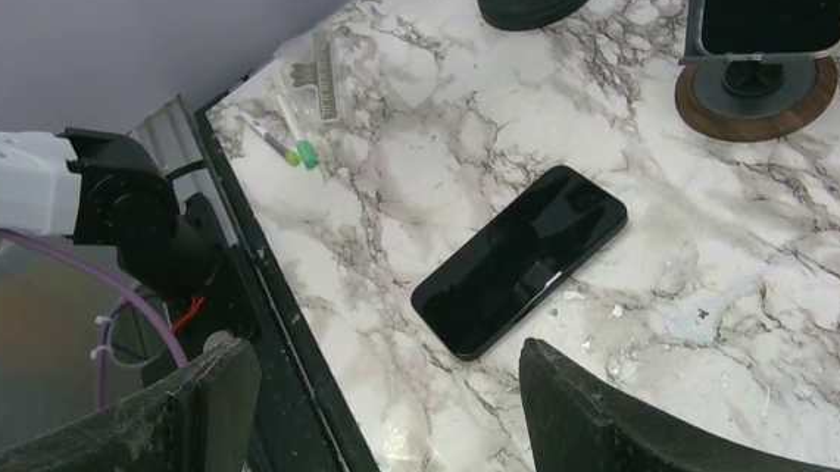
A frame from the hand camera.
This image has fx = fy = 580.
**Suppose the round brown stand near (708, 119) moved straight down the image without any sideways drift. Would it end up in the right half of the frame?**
Yes.

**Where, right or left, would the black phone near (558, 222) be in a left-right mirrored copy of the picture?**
Left.

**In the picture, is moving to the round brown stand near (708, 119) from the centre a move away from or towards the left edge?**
Away from.

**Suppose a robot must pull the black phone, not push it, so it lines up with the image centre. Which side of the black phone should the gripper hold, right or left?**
Left.

